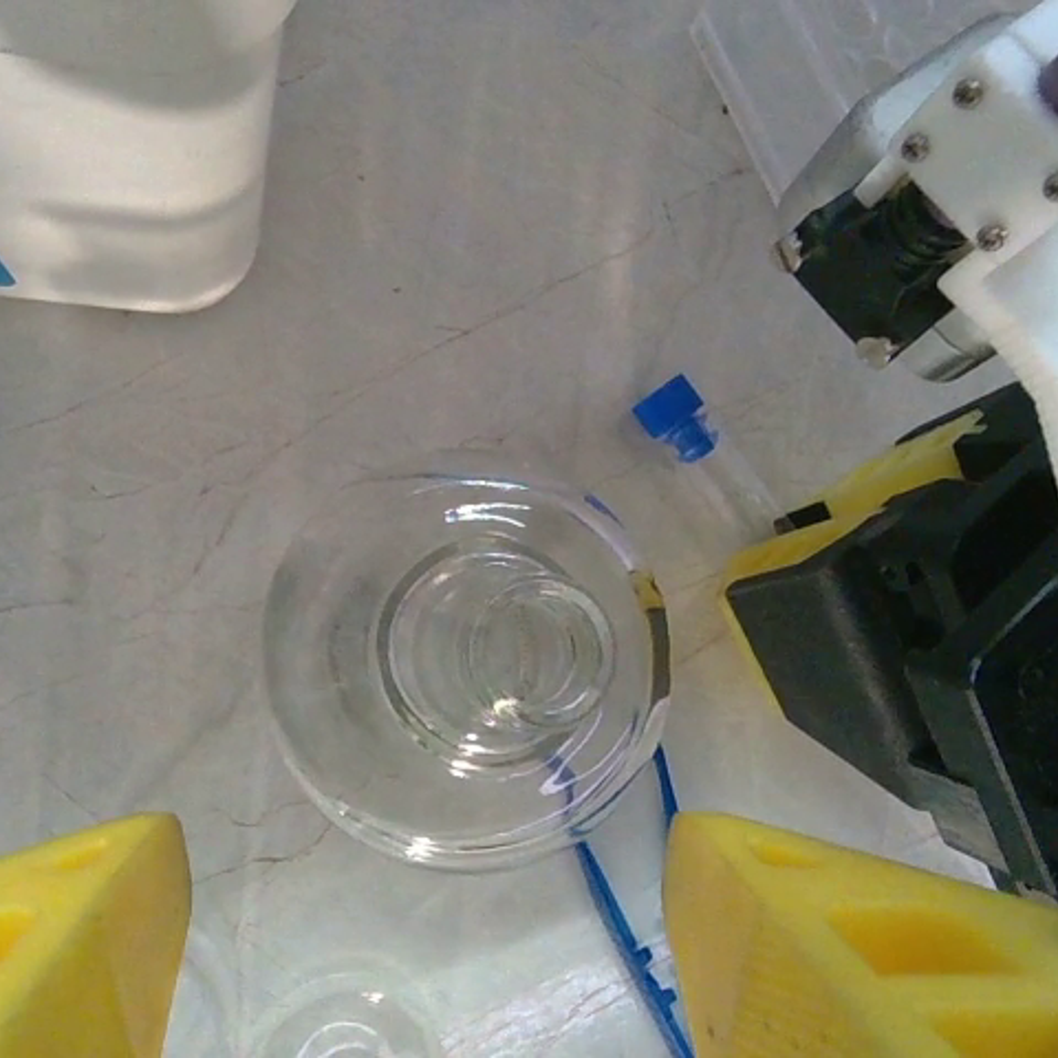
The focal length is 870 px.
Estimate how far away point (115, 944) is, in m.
0.072
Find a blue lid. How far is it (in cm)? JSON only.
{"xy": [668, 413], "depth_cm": 21.3}
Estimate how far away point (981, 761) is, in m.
0.120
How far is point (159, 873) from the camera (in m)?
0.083
